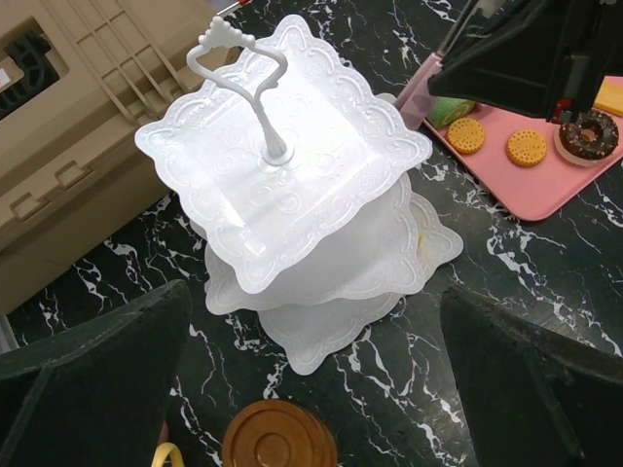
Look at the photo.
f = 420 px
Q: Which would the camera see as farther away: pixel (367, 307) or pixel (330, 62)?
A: Pixel (367, 307).
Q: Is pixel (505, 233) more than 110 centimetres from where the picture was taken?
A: No.
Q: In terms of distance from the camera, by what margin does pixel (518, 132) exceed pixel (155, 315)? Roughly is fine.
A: Approx. 40 centimetres.
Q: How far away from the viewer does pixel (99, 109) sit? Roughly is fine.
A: Approx. 37 centimetres.
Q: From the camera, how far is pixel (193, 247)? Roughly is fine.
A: Approx. 55 centimetres.
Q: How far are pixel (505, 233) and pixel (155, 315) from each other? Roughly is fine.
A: Approx. 48 centimetres.
